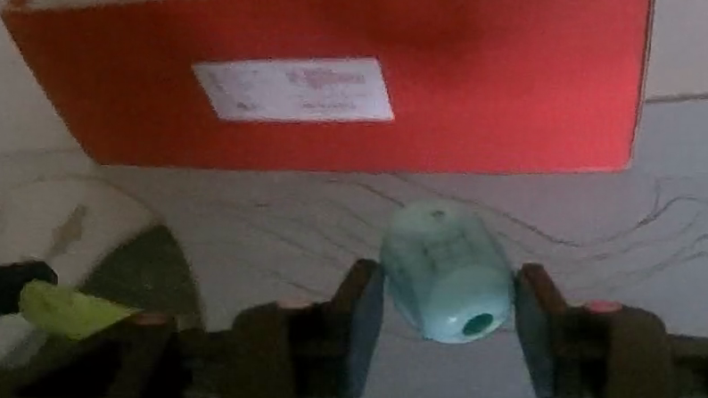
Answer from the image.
How wide does the pale blue sharpener measure, in cm?
Close to 3.5 cm.
What's the z-distance of the pale blue sharpener from the camera, in cm?
I'd estimate 13.7 cm.
